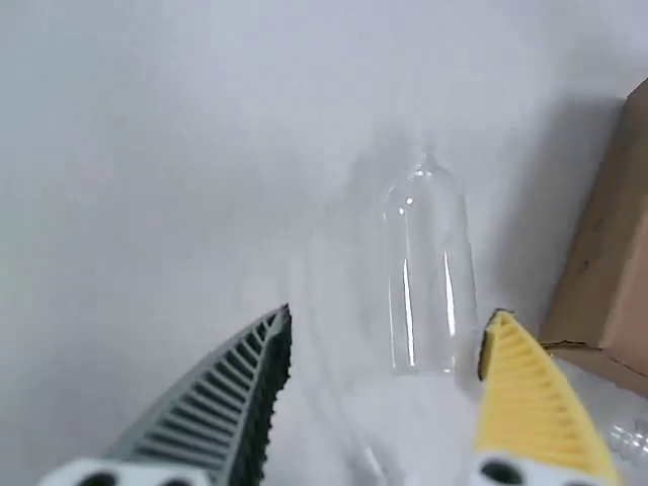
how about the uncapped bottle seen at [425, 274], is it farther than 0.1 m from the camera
Yes.
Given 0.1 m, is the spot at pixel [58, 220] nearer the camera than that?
No.
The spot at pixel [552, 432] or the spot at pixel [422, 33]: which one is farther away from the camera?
The spot at pixel [422, 33].
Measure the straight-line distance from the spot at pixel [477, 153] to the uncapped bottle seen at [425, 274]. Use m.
0.072 m.
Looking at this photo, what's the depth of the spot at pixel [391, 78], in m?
0.253 m.
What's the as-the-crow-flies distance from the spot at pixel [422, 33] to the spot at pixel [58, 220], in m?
0.220 m.
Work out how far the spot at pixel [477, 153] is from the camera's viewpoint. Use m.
0.243 m.
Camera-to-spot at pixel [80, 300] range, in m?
0.223 m.
